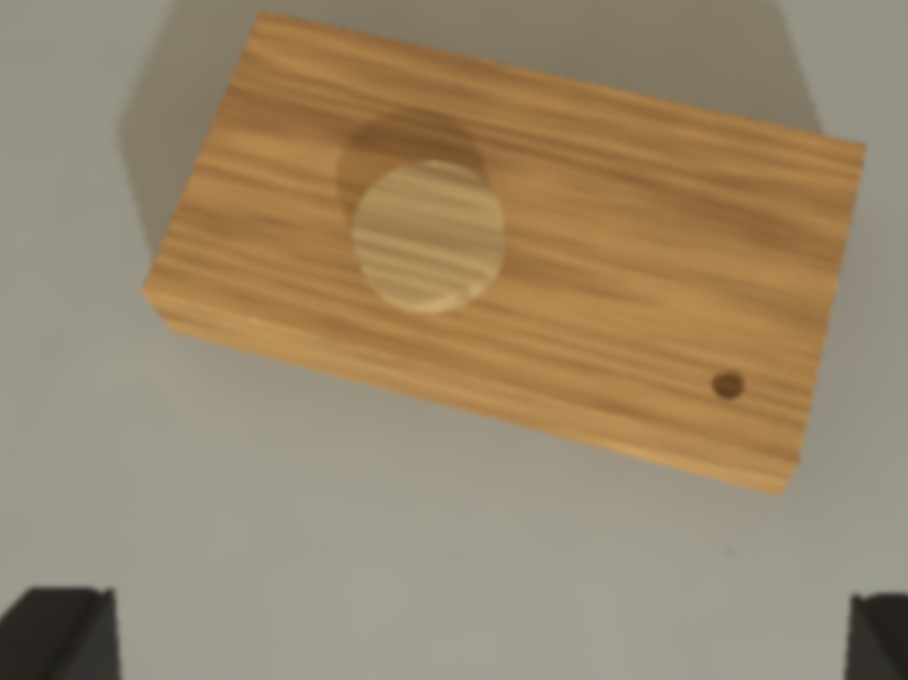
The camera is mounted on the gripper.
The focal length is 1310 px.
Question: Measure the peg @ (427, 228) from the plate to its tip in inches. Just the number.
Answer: 0.4

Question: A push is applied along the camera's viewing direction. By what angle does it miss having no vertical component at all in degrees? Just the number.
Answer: 69

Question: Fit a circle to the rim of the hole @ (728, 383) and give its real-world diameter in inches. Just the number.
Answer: 0.3

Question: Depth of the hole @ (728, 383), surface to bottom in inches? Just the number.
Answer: 0.2

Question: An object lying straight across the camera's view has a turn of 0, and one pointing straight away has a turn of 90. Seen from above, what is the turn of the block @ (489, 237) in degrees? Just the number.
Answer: 17

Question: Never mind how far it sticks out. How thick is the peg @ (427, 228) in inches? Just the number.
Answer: 1.5

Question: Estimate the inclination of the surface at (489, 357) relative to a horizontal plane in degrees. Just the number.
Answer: 0

